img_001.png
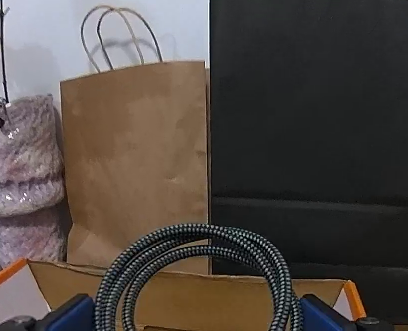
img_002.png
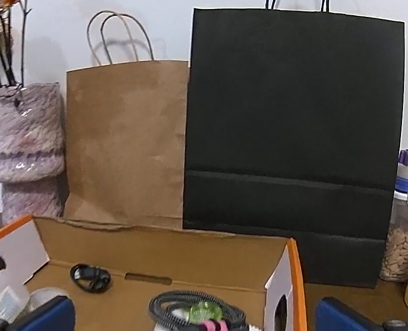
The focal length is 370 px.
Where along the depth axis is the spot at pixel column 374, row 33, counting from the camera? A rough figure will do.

373 mm

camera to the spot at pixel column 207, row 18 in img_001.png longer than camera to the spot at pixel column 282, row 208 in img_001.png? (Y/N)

Y

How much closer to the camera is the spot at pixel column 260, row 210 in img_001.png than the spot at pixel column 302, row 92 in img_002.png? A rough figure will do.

55 mm

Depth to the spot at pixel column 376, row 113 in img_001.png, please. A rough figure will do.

308 mm

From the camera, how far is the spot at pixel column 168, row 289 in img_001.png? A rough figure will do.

331 mm

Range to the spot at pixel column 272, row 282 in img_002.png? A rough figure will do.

384 mm

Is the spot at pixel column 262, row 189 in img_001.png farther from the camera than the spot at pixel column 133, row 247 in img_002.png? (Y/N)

N

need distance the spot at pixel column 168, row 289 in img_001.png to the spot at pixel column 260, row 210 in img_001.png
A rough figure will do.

116 mm

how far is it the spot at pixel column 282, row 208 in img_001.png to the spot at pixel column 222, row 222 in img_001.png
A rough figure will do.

61 mm

